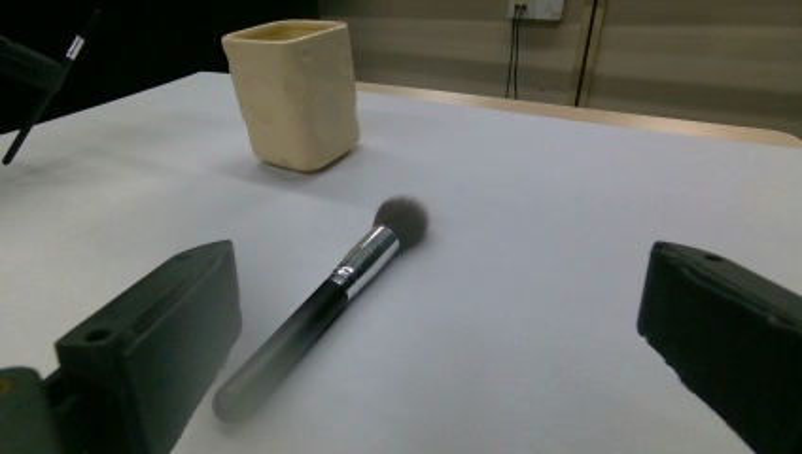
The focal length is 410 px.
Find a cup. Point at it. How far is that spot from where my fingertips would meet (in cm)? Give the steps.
Where the fingertips would meet: at (432, 250), depth ~ 11.2 cm
Cup: at (290, 61), depth ~ 29.6 cm
Forward = object depth - fingertip depth = 29.6 - 11.2 = 18.4 cm
Right of the fingertips ~ -8.8 cm
Down from the fingertips ~ -12.6 cm
Straight-line distance = sqrt(forward**2 + right**2 + down**2) = sqrt(18.4**2 + (-8.8)**2 + (-12.6)**2) = 24.0 cm
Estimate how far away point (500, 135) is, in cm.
39.9
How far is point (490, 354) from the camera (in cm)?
19.4
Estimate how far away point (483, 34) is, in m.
1.46
